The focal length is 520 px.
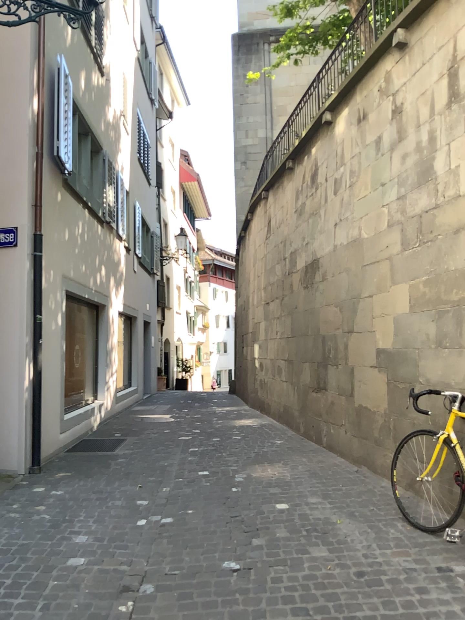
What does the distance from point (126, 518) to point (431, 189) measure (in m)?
3.48

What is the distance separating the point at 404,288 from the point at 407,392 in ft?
2.91

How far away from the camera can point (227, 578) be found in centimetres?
291

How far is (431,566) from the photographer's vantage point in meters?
2.93

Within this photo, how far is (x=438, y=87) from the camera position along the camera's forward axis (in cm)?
406

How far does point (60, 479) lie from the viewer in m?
4.88

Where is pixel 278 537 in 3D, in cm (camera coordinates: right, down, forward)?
(30, 153, 345)

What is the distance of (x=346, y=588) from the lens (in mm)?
2734

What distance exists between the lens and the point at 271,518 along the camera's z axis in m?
3.81

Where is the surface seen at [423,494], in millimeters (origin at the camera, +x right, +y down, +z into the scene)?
(1372, 1339, 3717)

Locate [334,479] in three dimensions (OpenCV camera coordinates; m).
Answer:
(0.91, 1.55, 4.68)

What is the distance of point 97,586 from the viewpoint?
286cm

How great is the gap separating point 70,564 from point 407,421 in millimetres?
2811

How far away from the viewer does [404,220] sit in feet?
14.8

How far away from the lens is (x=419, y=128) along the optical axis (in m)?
4.36
